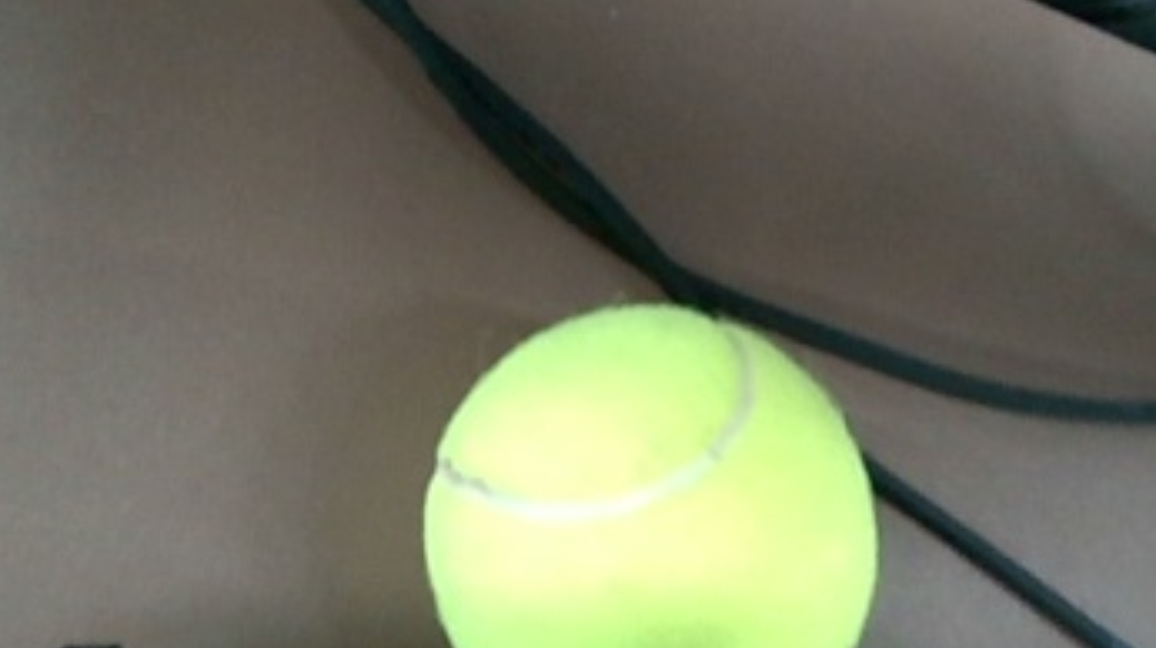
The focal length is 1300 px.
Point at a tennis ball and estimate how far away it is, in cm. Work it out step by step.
Position in the image: (649, 519)
Opposite edges: (425, 537), (873, 537)
Apparent size = 873 − 425 = 448 px
True size ≈ 6.0 cm
Distance from the camera = focal length × true size ÷ apparent size = 1300 × 6.0 ÷ 448 = 17.4 cm
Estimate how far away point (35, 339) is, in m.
0.204
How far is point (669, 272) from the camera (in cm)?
23.6
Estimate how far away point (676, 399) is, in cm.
16.6
